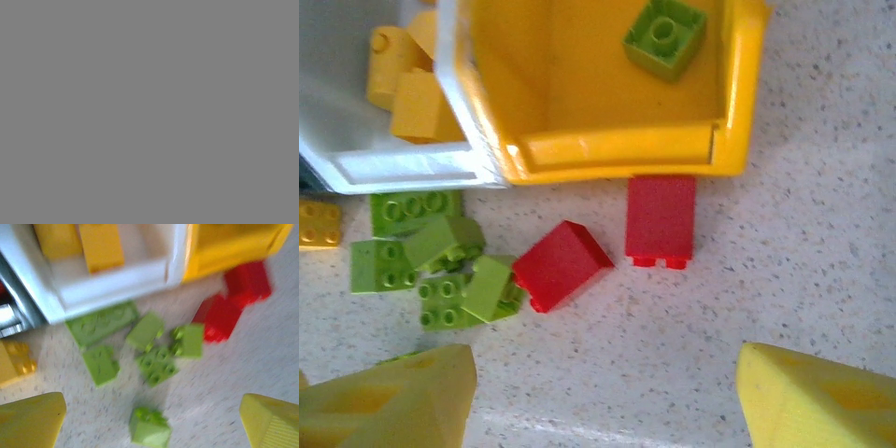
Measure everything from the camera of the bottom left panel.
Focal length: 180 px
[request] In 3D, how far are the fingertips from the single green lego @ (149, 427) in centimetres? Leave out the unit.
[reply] 7.5
